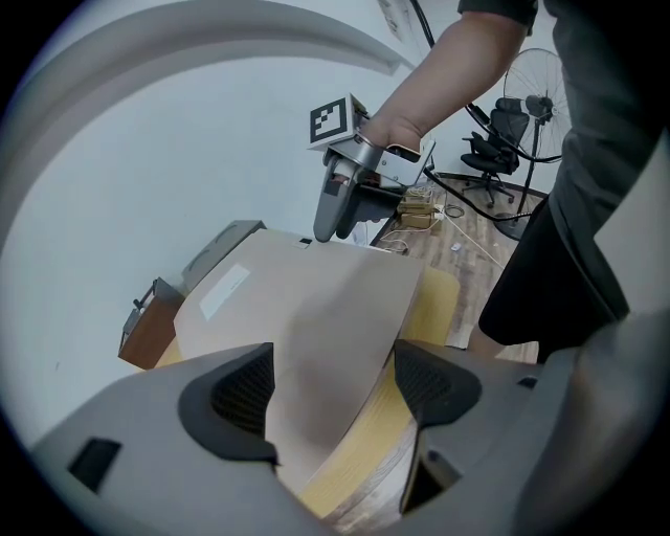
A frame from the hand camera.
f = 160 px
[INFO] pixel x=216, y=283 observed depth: 0.221 m
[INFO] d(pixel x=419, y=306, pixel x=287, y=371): 0.163 m
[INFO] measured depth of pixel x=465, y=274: 0.868 m
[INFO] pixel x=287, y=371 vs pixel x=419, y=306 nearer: Pixel x=287, y=371
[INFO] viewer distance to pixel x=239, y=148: 0.399 m
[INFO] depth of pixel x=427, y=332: 0.161 m
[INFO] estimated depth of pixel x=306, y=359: 0.118 m
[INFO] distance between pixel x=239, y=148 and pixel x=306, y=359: 0.622 m
